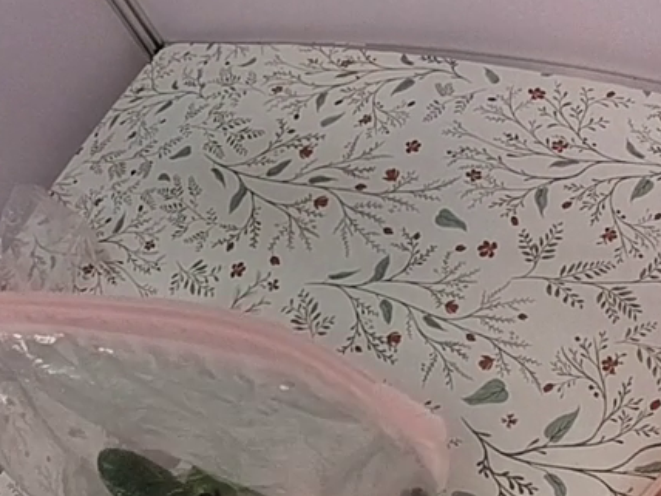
<question>Find the distance between the spot at pixel [305, 25] and the camera. A rough figure will do.</question>
<answer>67 cm</answer>
<question>How far is the spot at pixel [530, 323] from where the picture was taken? A rough figure will do.</question>
<answer>39 cm</answer>
<question>How far from the spot at pixel [354, 146] is the spot at pixel [530, 323]? A rough figure will do.</question>
<answer>26 cm</answer>
<question>Is the spot at pixel [354, 146] nearer to the camera than the spot at pixel [533, 266], or the other way round?</question>
<answer>the spot at pixel [533, 266]</answer>
<question>I need to know which of the spot at pixel [238, 258] and the spot at pixel [528, 424] is farther from the camera.</question>
<answer>the spot at pixel [238, 258]</answer>
